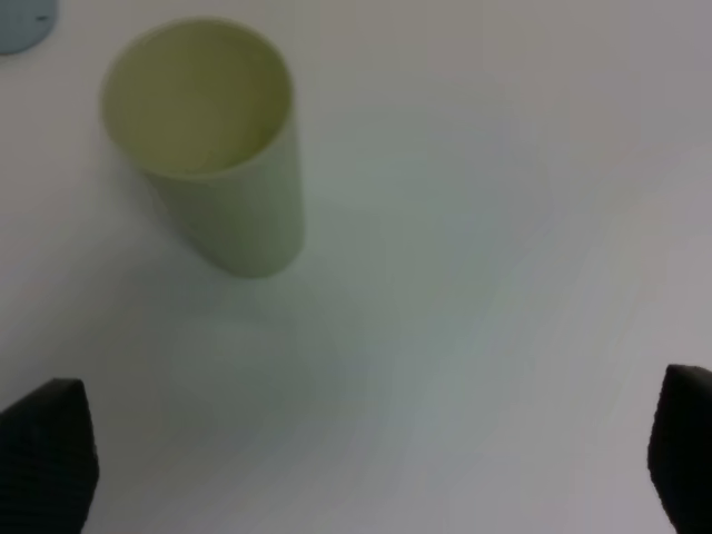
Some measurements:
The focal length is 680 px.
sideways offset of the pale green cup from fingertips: 6.6 cm to the left.
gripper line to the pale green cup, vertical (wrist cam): 2.9 cm up.
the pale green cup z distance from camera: 29.5 cm.
